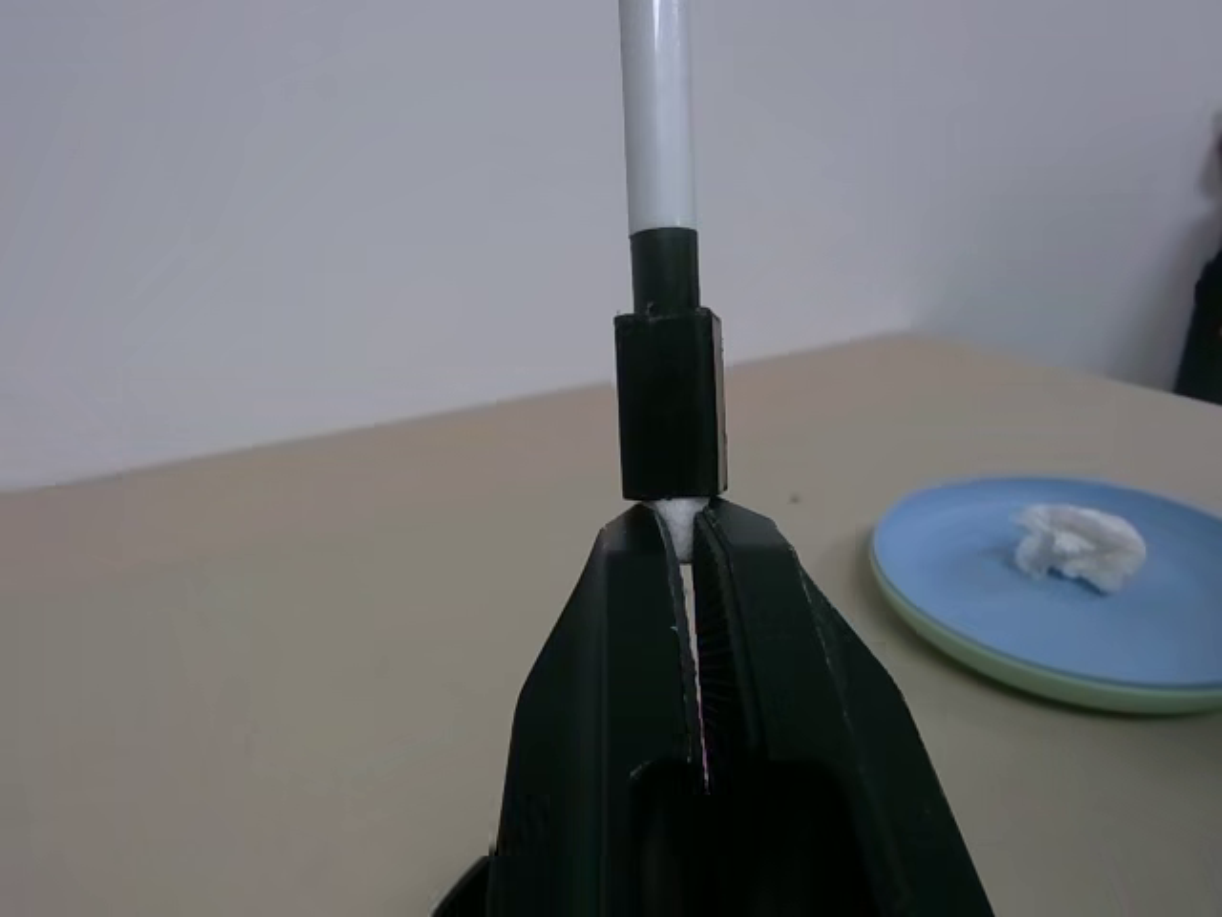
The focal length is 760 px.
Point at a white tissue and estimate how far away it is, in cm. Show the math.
Pixel: (1079, 543)
Opposite edges: (1072, 578), (1087, 508)
Apparent span = √((1087 - 1072)² + (578 - 508)²) = 72 px
Physical span ≈ 3.7 cm
Distance from the camera = focal length × physical span / apparent span = 760 × 3.7 / 72 = 39.1 cm
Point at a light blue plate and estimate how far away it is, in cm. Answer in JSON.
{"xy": [1045, 658], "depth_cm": 33.6}
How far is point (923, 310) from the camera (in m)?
0.939
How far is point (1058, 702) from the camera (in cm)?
32.1
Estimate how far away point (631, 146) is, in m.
0.093
